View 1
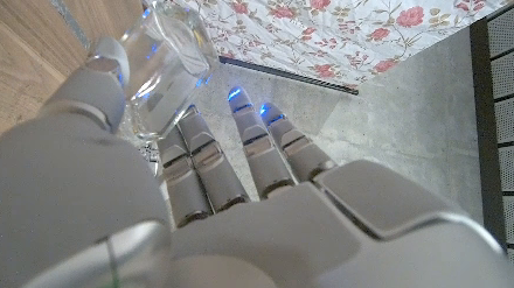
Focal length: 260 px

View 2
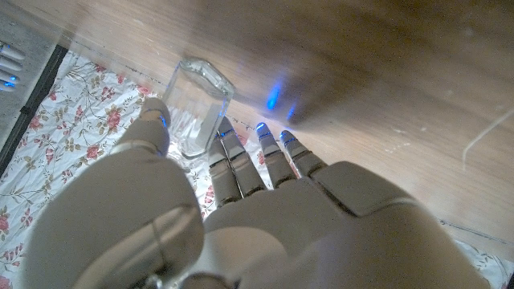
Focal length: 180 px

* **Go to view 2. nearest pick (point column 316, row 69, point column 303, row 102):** Point column 316, row 69
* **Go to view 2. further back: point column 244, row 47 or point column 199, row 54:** Point column 199, row 54
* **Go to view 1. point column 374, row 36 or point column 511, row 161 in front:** Point column 374, row 36
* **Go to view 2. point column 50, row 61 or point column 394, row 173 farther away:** Point column 50, row 61
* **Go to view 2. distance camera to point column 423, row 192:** 18.6 centimeters
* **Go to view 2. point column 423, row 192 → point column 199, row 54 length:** 24.5 centimeters
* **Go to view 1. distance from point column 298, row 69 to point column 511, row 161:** 97.6 centimeters
